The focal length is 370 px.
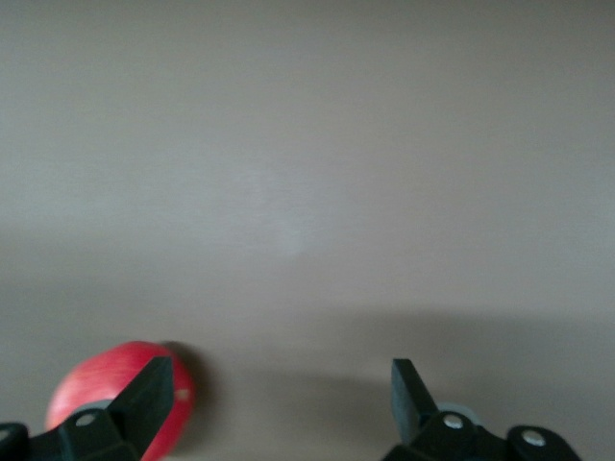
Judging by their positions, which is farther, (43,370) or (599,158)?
(43,370)

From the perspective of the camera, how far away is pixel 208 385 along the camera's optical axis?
269mm

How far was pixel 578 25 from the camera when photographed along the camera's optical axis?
25.5cm

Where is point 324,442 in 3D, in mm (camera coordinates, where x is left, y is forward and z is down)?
(-10, 253, 144)

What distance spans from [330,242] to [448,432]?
6.90 inches

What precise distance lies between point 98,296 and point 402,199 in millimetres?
242

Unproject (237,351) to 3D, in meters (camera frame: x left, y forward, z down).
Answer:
(0.052, 0.268, 0.087)

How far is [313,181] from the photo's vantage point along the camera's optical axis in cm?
27.3

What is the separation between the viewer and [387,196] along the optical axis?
26.4 cm

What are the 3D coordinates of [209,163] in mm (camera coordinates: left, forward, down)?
(78, 286, -53)

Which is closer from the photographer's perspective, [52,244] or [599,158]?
[599,158]

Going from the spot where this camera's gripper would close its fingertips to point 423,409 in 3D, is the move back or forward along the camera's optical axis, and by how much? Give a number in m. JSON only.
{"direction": "back", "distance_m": 0.050}

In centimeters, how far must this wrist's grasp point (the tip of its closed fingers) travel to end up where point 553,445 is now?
10.1

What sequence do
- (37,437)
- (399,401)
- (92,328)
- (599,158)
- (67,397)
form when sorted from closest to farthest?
(37,437) < (399,401) < (67,397) < (599,158) < (92,328)

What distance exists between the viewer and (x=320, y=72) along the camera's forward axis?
0.916 ft

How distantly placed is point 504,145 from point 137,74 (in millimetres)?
287

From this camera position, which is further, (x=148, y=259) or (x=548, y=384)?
(x=148, y=259)

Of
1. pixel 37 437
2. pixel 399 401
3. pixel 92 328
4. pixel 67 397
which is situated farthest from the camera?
pixel 92 328

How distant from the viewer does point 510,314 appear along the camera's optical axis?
245mm

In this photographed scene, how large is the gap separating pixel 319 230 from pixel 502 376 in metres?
0.155

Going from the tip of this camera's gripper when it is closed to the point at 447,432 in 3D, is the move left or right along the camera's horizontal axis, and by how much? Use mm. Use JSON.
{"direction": "right", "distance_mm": 48}

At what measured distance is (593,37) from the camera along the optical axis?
25.3cm

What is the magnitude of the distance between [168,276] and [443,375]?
20.9cm

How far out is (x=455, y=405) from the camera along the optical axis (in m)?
0.235

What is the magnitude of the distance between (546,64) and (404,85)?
0.097m

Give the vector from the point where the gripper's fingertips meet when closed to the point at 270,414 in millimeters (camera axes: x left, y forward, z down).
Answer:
(17, 96, 69)

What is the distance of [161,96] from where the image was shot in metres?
0.297
